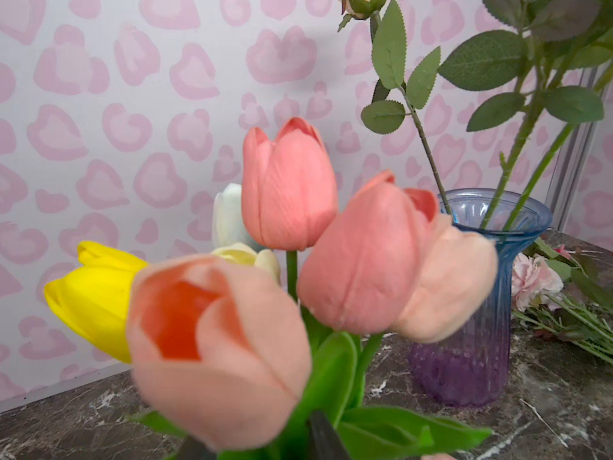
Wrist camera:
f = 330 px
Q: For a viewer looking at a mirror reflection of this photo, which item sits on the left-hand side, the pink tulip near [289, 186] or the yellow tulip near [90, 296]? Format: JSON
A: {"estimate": "the pink tulip"}
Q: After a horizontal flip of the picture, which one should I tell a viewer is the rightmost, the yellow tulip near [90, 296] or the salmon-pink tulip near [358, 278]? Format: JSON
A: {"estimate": "the yellow tulip"}
